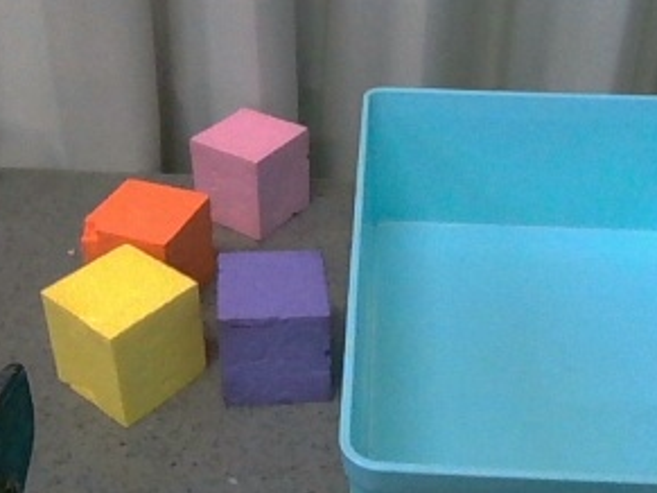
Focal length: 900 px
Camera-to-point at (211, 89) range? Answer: 27.1 inches
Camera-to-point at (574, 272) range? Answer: 23.5 inches
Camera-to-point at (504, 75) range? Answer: 27.8 inches
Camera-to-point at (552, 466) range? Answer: 18.0 inches
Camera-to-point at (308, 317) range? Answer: 18.2 inches
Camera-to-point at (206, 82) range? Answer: 27.1 inches
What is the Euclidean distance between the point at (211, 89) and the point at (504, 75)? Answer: 9.1 inches
